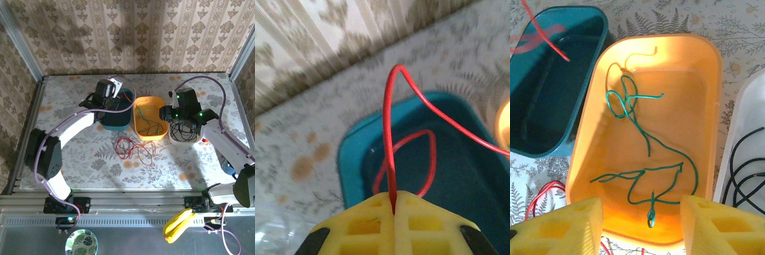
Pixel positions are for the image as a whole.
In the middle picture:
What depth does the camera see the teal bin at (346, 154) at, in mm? Estimated at 253mm.
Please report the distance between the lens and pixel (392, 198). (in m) That's 0.083m.
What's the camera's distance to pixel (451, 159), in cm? Its depth is about 26.2cm.
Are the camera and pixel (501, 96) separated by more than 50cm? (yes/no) no
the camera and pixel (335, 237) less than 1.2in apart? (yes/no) no
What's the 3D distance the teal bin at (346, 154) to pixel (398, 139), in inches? It comes to 3.2in.
